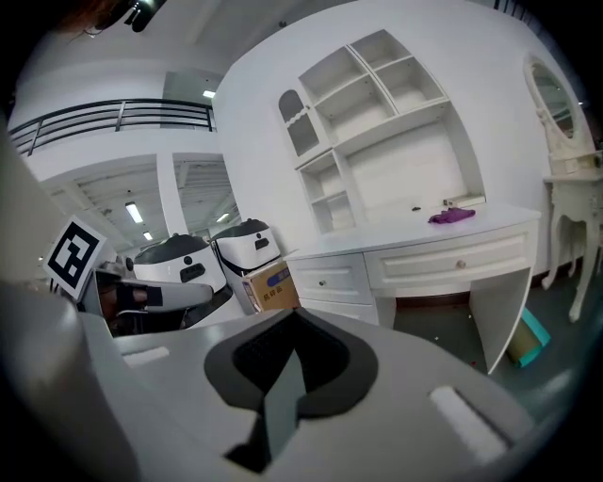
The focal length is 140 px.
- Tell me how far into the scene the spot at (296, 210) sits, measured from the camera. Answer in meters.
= 1.276
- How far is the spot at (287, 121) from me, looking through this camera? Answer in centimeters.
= 81.9
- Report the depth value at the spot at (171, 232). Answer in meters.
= 1.250
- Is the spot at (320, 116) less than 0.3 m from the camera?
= No
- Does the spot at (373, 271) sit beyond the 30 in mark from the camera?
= No
